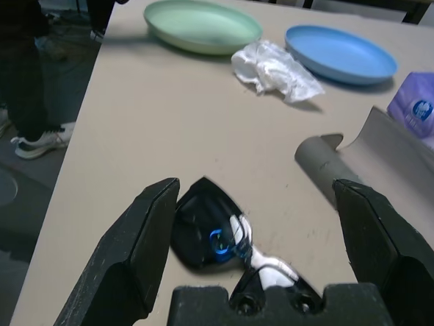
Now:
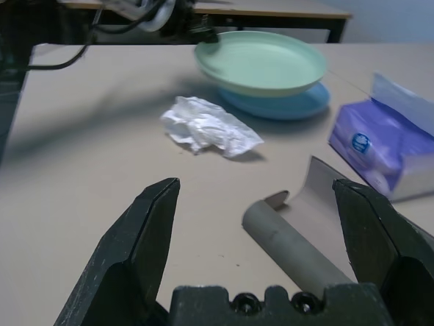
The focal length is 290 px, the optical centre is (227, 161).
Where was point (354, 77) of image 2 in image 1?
[426, 59]
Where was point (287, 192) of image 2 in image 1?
[342, 137]
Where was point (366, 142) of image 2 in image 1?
[428, 109]
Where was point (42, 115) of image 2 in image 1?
[126, 39]
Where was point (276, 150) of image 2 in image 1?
[334, 106]
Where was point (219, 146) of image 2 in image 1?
[282, 91]
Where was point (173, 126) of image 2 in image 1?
[242, 65]
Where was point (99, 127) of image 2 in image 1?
[174, 57]
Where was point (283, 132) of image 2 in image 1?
[343, 93]
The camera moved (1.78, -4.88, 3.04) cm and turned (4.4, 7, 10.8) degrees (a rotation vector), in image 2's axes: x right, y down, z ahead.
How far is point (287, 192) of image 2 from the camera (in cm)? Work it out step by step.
In image 1: (342, 137)
Lens distortion: small
Corrected for the turn = (342, 137) rotated by (-4.4, -7, -10.8) degrees = (298, 143)
Disparity in y = 143 - 192 = -49 px
Pixels from centre = 143 - 161 = -18 px
Depth = (focal length · move down - pixels from centre · move ahead) / disparity = (290 · (-4.88) - (-18) · 3.04) / (-49) = (-1415.2 - (-54.72)) / (-49) = -1360.48 / (-49) = 27.8 cm
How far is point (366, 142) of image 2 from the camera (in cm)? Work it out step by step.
In image 1: (428, 109)
Lens distortion: small
Corrected for the turn = (428, 109) rotated by (-4.4, -7, -10.8) degrees = (367, 104)
Disparity in y = 104 - 142 = -38 px
Pixels from centre = 104 - 161 = -57 px
Depth = (focal length · move down - pixels from centre · move ahead) / disparity = (290 · (-4.88) - (-57) · 3.04) / (-38) = (-1415.2 - (-173.28)) / (-38) = -1241.92 / (-38) = 32.7 cm
